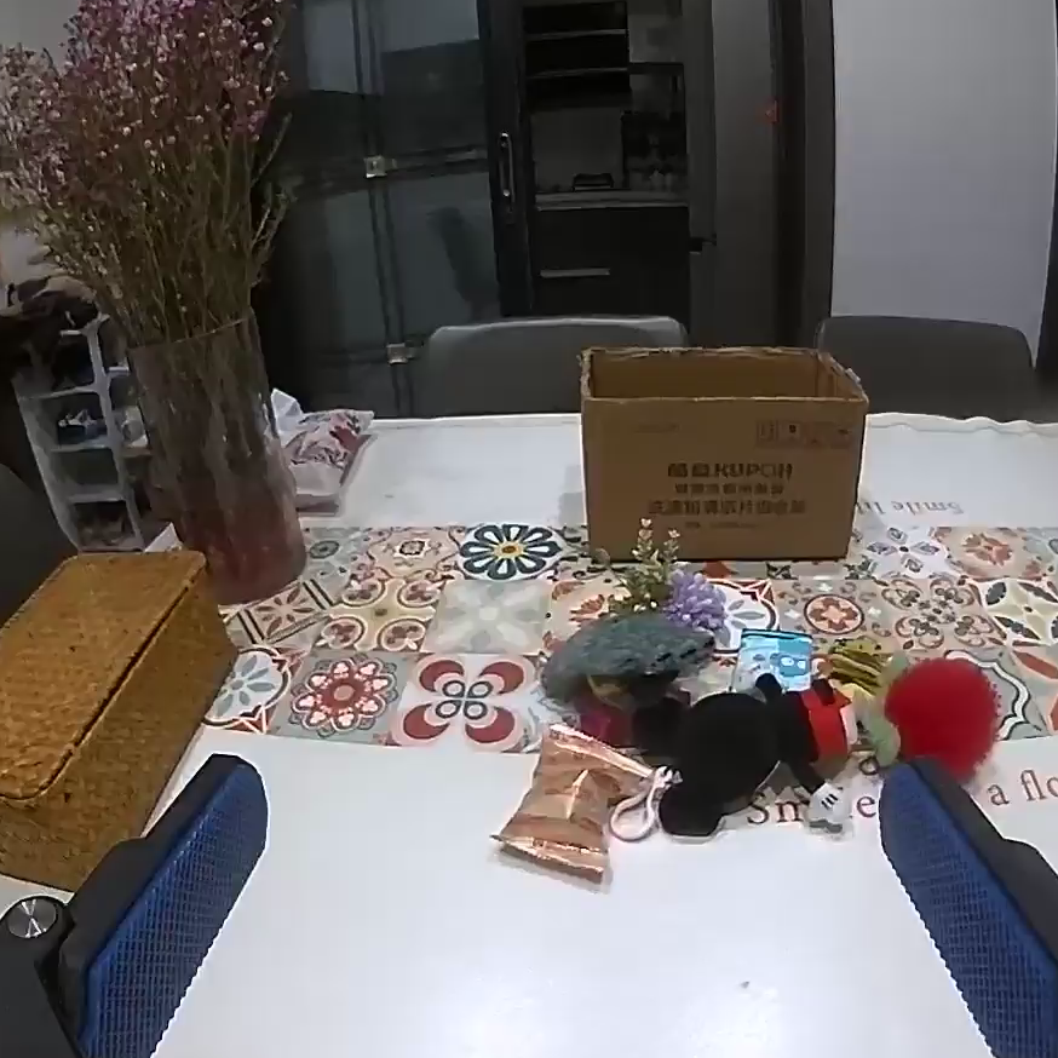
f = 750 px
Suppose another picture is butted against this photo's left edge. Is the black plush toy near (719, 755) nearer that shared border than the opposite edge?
no

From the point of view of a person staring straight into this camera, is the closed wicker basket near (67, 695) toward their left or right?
right

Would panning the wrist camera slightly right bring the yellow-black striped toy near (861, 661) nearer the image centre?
yes

